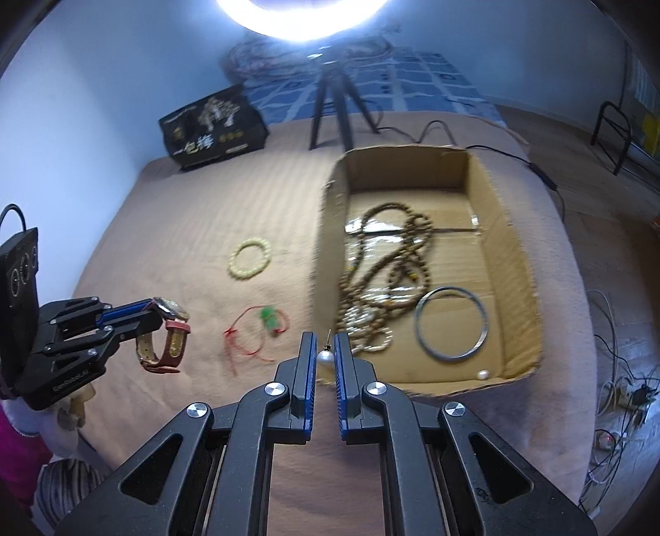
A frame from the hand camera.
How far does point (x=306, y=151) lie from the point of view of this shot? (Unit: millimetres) around 427 mm
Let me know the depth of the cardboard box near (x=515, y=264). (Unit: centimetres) around 17.5 cm
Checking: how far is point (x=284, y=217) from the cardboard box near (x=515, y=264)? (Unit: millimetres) around 281 mm
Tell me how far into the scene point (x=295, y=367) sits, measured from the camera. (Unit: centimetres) around 9.0 cm
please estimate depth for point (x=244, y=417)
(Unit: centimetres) around 6.4 cm
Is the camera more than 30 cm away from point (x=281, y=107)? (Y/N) Y
